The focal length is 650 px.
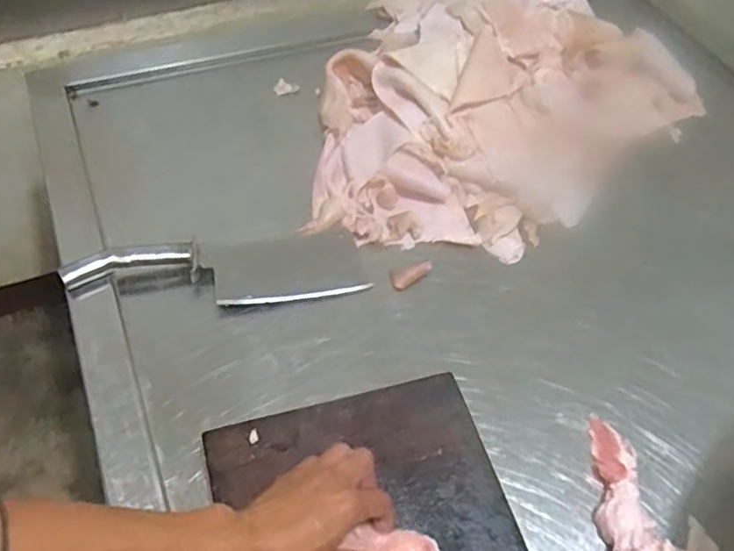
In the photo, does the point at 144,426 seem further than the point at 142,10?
No

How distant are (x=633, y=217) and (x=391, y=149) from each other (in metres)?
0.328

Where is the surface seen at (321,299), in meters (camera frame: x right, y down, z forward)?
(-0.053, 0.028, 0.738)

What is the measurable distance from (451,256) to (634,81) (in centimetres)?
41.2

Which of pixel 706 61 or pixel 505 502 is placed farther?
pixel 706 61

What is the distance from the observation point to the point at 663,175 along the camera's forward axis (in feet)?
2.961

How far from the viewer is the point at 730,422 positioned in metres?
0.692

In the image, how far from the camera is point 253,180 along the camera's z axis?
99.7 cm

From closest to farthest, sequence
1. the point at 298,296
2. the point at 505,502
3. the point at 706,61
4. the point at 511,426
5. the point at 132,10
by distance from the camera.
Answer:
the point at 505,502 → the point at 511,426 → the point at 298,296 → the point at 706,61 → the point at 132,10

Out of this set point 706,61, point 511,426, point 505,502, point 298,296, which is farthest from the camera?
point 706,61

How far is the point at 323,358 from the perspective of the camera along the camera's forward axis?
69.6cm

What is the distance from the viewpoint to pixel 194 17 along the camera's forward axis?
1.261 m

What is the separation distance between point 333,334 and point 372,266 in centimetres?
10.5

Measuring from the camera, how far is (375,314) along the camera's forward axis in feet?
2.413

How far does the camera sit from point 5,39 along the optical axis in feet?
3.836

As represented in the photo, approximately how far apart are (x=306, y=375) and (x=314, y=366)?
1.4 cm

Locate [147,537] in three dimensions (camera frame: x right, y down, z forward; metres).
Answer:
(-0.143, 0.171, 0.413)

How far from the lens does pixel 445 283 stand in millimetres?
768

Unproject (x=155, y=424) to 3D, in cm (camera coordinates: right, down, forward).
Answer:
(-21.1, 14.8, 63.2)

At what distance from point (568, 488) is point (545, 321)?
20.1 cm

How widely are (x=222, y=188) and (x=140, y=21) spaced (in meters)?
0.455

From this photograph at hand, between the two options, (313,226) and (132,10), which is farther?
(132,10)

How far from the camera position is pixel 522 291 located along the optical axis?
0.780 m
